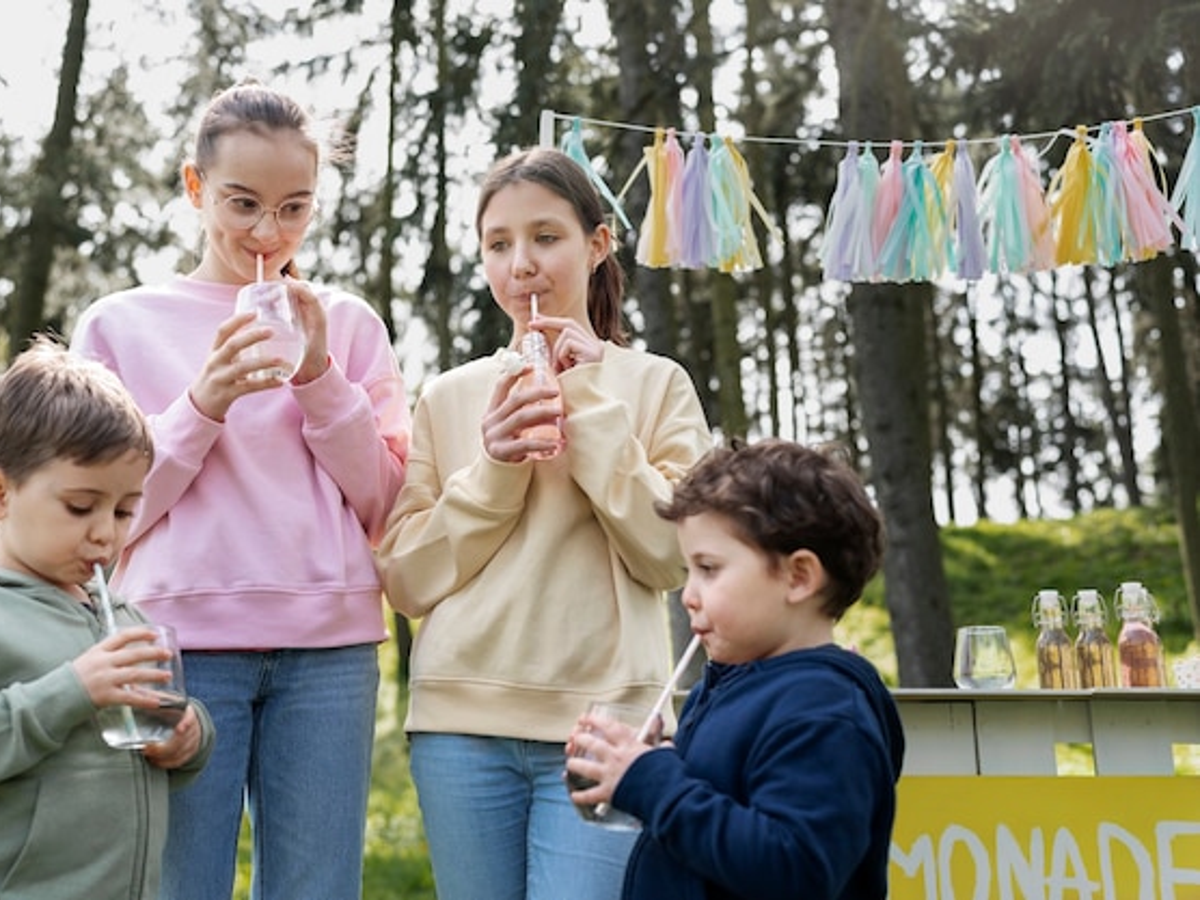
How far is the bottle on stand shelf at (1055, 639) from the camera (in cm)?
374.3
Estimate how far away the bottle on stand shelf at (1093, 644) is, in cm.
367.6
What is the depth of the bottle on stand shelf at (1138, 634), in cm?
359.0
